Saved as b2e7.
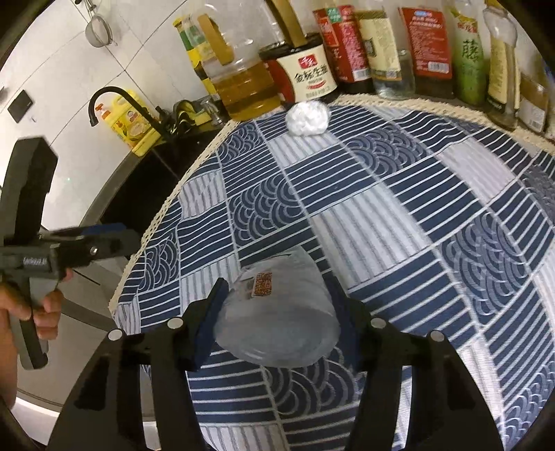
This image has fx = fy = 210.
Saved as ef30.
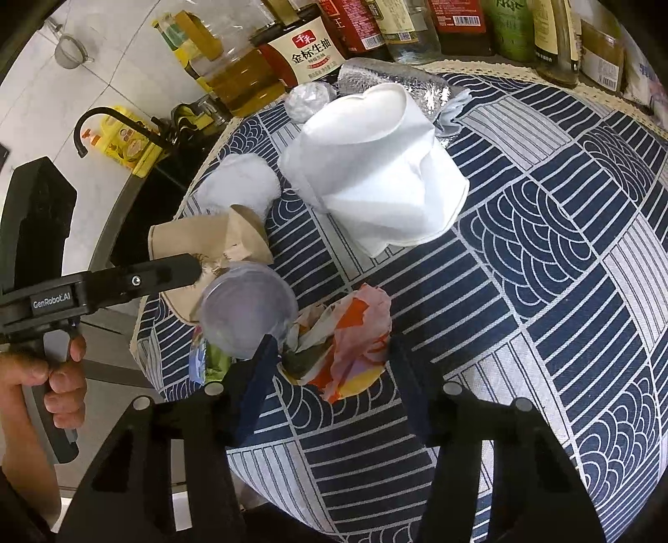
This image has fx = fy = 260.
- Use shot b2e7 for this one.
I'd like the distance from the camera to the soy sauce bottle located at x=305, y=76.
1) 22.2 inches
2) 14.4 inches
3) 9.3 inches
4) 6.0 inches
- 3)
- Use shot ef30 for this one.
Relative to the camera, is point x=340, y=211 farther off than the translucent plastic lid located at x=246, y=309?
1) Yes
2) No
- 2)
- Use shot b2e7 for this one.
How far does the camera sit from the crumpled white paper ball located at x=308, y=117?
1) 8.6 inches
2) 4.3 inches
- 1)
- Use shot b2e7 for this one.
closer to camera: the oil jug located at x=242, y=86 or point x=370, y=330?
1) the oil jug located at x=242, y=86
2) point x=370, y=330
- 2)
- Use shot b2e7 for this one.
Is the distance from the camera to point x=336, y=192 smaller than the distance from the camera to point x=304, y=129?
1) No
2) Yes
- 2)
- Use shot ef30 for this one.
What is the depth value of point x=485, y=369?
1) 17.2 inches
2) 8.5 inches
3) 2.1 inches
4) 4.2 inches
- 4)
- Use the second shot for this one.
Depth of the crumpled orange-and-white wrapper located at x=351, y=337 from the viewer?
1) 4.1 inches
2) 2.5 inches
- 1)
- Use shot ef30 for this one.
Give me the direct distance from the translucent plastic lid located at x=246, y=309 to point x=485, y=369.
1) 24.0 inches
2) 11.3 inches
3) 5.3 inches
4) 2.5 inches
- 3)
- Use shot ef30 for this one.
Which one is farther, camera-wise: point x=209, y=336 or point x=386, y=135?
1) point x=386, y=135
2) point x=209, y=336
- 2)
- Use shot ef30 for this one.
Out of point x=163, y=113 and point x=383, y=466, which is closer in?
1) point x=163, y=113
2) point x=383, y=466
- 2)
